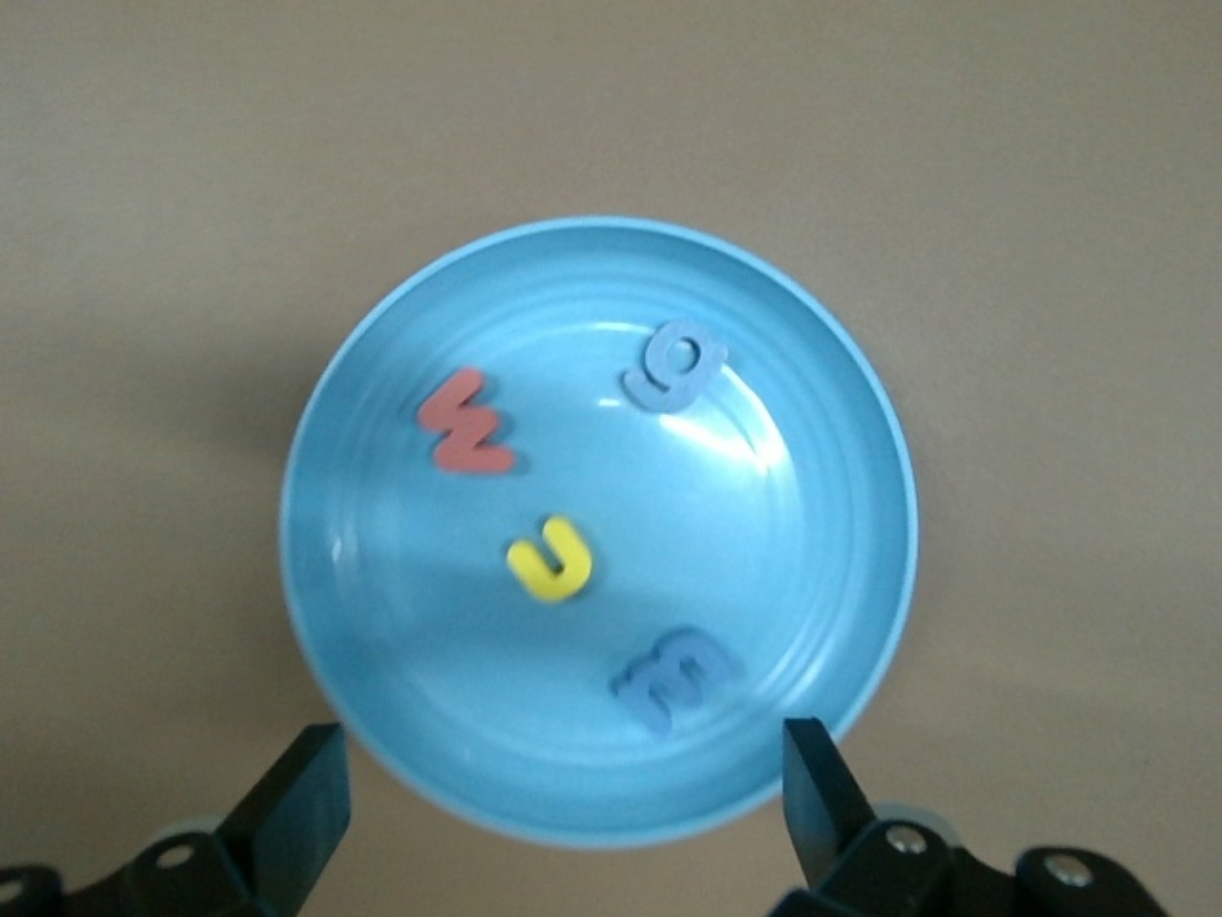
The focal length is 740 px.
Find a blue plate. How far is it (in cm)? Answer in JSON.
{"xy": [718, 453], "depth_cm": 24.5}
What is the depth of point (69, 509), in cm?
24.8
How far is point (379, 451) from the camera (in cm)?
23.9
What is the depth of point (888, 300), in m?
0.246
